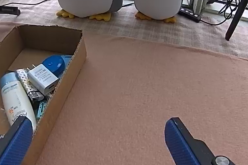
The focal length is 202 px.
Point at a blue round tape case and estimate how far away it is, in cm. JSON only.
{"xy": [56, 63], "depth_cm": 37.6}
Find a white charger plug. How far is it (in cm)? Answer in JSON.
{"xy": [43, 78], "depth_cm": 33.3}
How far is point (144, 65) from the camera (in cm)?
39.0
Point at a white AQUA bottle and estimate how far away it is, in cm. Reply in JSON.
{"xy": [15, 99], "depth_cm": 31.6}
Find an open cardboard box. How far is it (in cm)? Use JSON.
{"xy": [64, 80], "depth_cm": 31.4}
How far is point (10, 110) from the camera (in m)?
0.304
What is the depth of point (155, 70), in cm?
37.8
